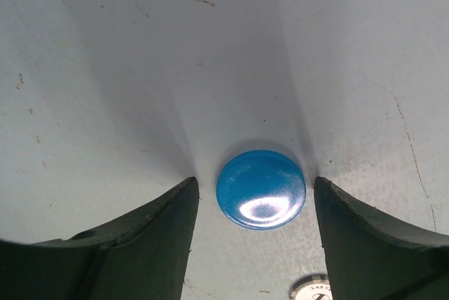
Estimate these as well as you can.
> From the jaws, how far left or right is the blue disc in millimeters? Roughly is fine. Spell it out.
right by three millimetres
